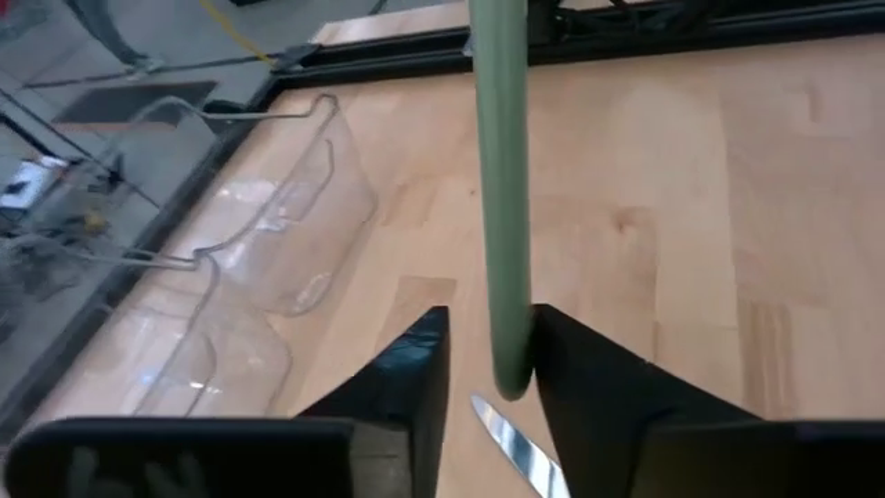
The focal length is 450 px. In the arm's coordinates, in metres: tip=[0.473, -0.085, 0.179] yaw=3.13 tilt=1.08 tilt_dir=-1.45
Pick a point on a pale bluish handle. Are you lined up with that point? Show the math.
Pale bluish handle: at (505, 29)
Spot straight below the gripper: below the picture
Error right in the picture: about 0.015 m
Error up in the picture: about 0.015 m
Picture right, in the arm's axes = (cos(yaw), sin(yaw)) = (cos(3.13), sin(3.13)) = (-1.000, 0.012)
Picture up, in the arm's axes = (-sin(yaw), cos(yaw)) = (-0.012, -1.000)
Move = error right * picture right + error up * picture up = 0.015 * (-1.000, 0.012) + 0.015 * (-0.012, -1.000) = (-0.015, -0.015) m
New position = tip + move = (0.473, -0.085) + (-0.015, -0.015) = (0.458, -0.100) m
Distance to move = sqrt((-0.015)^2 + (-0.015)^2) = 0.021 m
Lined up (within 0.02 m)? 0.021 >= 0.02, so no
